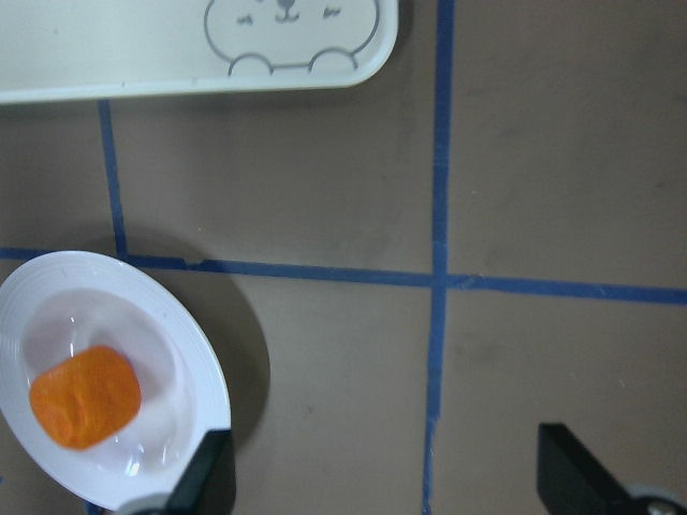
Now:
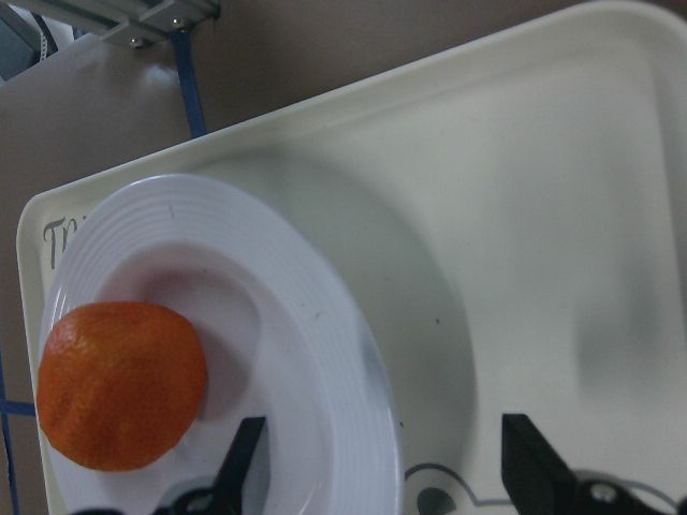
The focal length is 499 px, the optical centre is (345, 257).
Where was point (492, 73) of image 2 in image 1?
out of view
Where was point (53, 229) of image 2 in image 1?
out of view
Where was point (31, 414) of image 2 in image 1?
out of view
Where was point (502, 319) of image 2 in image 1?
out of view
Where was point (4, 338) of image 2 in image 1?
out of view
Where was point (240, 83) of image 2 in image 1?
out of view
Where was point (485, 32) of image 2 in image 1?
out of view
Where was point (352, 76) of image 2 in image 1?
out of view
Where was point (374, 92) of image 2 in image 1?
out of view
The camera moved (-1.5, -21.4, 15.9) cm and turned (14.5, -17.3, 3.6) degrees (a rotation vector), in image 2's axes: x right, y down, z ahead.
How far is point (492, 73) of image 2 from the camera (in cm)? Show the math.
Match in image 1: out of view, so can't triangulate
Depth: about 17.9 cm
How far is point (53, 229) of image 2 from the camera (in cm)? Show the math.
Match in image 1: out of view, so can't triangulate
Depth: about 32.7 cm
